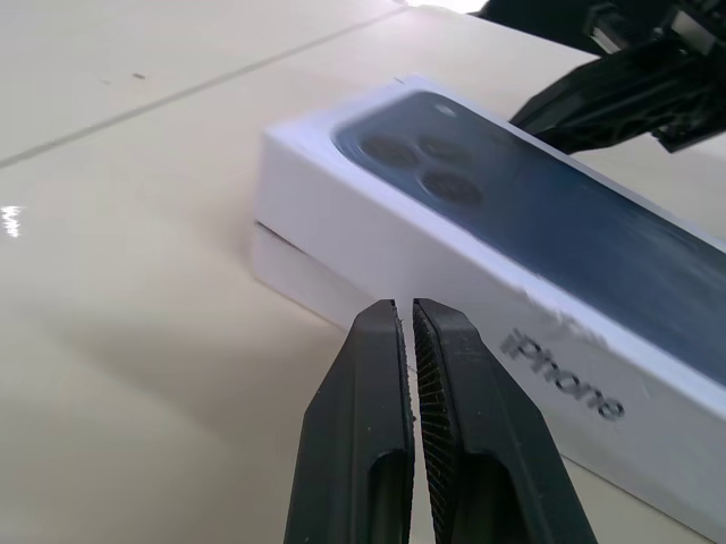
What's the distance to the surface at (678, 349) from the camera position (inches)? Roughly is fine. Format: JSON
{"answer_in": 4}
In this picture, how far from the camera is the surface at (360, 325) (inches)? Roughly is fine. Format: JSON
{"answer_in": 3}
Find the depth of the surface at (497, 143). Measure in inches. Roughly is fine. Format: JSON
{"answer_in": 6}
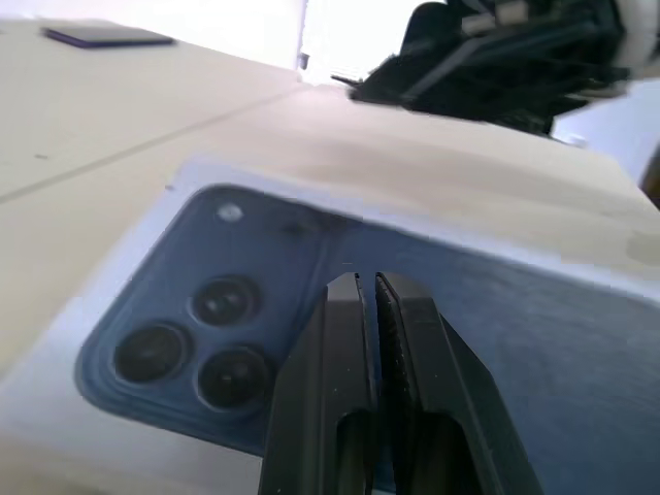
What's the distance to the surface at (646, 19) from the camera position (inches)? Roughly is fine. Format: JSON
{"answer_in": 6}
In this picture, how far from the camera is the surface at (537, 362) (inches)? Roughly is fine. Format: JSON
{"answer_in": 4}
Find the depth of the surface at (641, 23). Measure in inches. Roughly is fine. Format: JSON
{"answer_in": 6}
